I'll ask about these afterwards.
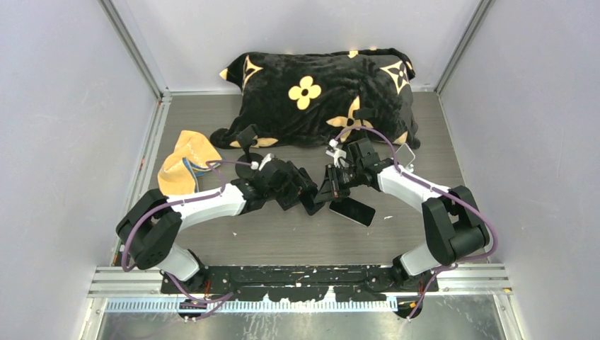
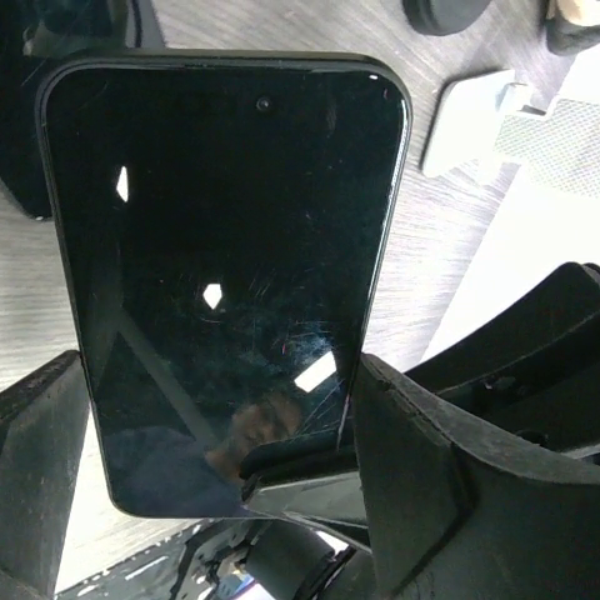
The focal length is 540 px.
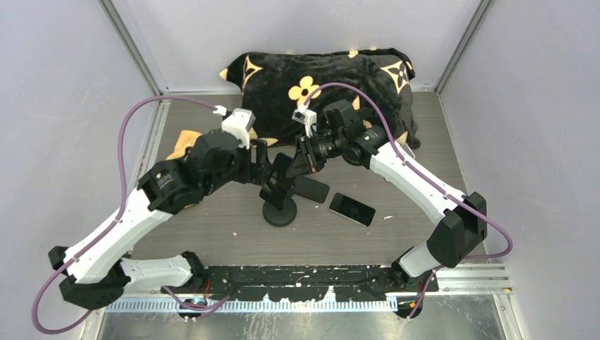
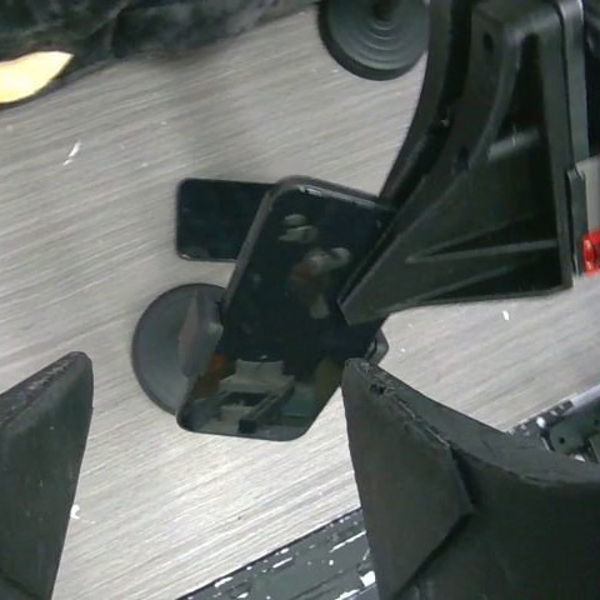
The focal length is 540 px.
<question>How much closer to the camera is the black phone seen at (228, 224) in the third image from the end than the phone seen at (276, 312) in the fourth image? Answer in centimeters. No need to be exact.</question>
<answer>11cm</answer>
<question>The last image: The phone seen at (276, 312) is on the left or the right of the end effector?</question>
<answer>Right</answer>
